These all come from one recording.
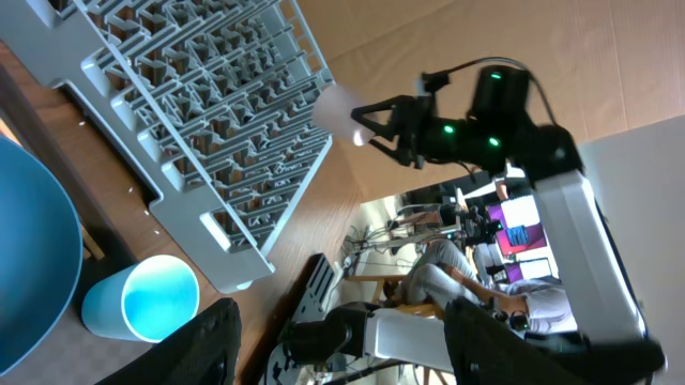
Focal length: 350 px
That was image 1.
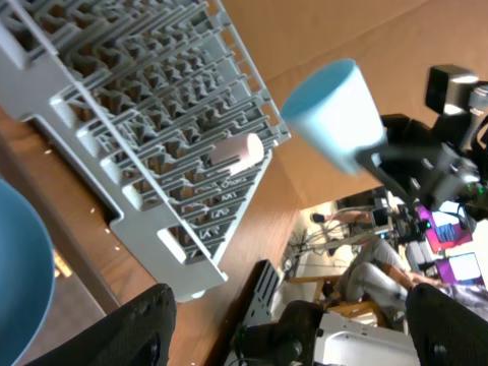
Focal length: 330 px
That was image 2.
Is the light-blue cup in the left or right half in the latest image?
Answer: right
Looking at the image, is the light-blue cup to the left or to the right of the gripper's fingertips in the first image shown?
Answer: left
